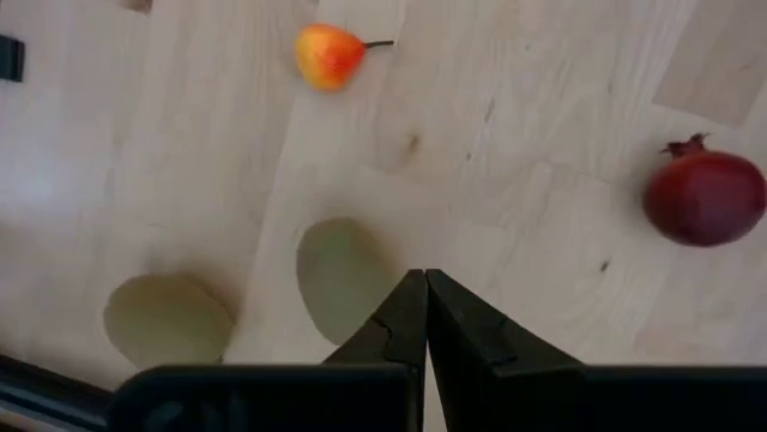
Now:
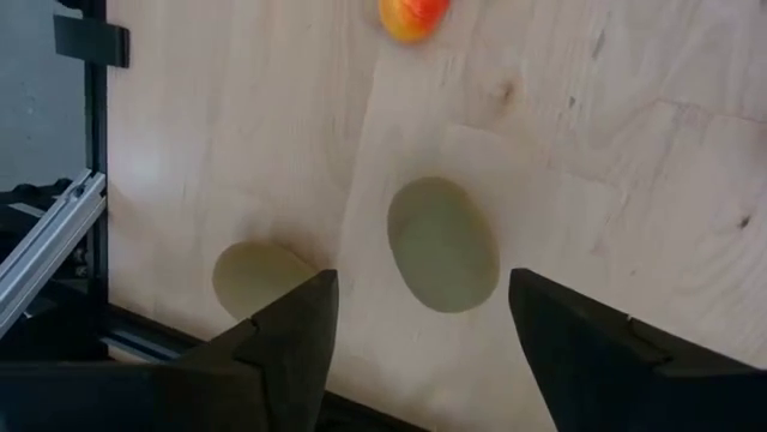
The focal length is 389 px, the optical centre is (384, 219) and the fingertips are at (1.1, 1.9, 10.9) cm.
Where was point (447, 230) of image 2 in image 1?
[353, 268]
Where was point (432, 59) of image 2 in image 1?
[346, 108]
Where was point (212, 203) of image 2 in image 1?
[112, 234]
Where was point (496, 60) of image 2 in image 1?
[404, 113]
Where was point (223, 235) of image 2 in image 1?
[122, 268]
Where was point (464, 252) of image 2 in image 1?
[368, 289]
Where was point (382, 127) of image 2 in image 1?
[297, 168]
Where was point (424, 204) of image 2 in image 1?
[333, 243]
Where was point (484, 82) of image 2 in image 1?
[393, 131]
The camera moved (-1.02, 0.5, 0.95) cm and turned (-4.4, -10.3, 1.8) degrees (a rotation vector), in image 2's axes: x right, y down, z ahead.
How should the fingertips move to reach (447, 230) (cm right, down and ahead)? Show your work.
Same point in image 1: (353, 268)
Lens distortion: small
With the camera's turn undone = (353, 268) rotated by (4.4, 10.3, -1.8) degrees = (424, 238)
Disparity in x = 424 - 447 = -23 px
Pixels from centre = 424 - 384 = 40 px
Depth = (focal length * move right - pixels from centre * move ahead) / disparity = (389 * (-1.02) - 40 * 0.95) / (-23) = (-396.78 - 38) / (-23) = -434.78 / (-23) = 18.9 cm
Right of the camera = (x - centre x) * depth / focal length = (447 - 384) * 18.9 / 389 = 3.1 cm
Down from the camera = (y - centre y) * depth / focal length = (230 - 219) * 18.9 / 389 = 0.5 cm
From the fingertips = (right, down, depth) - fingertips = (3.1, 0.5, 18.9) - (1.1, 1.9, 10.9) = (2.0, -1.4, 8.0) cm
Would the fingertips close on that exact spot? no
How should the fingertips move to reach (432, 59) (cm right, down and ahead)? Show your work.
Same point in image 1: (346, 108)
Lens distortion: small
With the camera's turn undone = (346, 108) rotated by (4.4, 10.3, -1.8) degrees = (412, 75)
Disparity in x = 412 - 432 = -20 px
Pixels from centre = 412 - 384 = 28 px
Depth = (focal length * move right - pixels from centre * move ahead) / disparity = (389 * (-1.02) - 28 * 0.95) / (-20) = (-396.78 - 26.6) / (-20) = -423.38 / (-20) = 21.2 cm
Right of the camera = (x - centre x) * depth / focal length = (432 - 384) * 21.2 / 389 = 2.6 cm
Down from the camera = (y - centre y) * depth / focal length = (59 - 219) * 21.2 / 389 = -8.7 cm
From the fingertips = (right, down, depth) - fingertips = (2.6, -8.7, 21.2) - (1.1, 1.9, 10.9) = (1.5, -10.6, 10.3) cm
Would the fingertips close on that exact spot? no
